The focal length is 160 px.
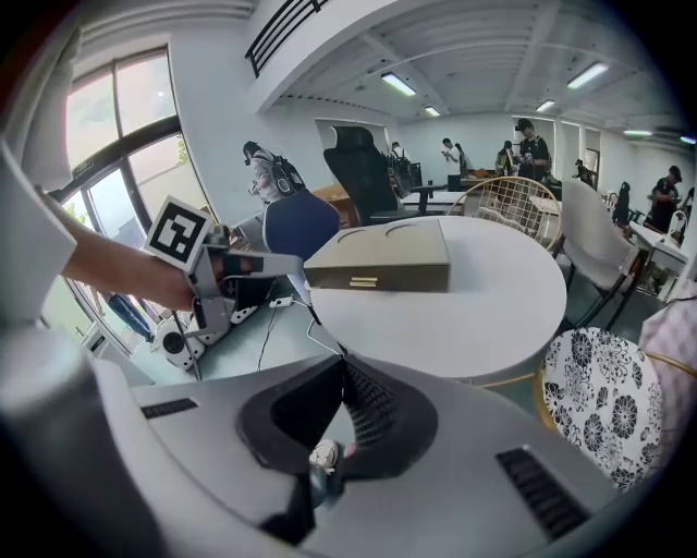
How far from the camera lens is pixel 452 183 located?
3134 mm

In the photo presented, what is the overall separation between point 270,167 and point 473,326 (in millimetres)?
2004

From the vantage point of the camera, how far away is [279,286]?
1.661 meters

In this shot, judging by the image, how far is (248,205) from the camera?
7.255 feet

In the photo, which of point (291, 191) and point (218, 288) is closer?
point (218, 288)

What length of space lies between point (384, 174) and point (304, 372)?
125.3 cm

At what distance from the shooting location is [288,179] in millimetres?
1581

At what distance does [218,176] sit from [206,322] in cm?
274.6

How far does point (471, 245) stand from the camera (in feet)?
0.943

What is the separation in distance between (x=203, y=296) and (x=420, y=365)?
9.66 inches

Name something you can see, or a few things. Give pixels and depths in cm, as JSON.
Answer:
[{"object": "box", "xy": [381, 263], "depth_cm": 22.6}]

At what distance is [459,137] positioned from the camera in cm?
345.3

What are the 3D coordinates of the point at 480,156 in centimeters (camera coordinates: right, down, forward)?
(395.2, -351.7, 341.2)

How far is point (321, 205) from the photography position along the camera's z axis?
910mm

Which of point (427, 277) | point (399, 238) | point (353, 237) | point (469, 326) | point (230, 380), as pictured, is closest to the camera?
point (230, 380)

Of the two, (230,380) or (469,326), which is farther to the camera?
(469,326)

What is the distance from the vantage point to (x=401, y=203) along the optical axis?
1.488m

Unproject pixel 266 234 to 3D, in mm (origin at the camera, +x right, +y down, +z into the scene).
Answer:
(-414, -207, 782)
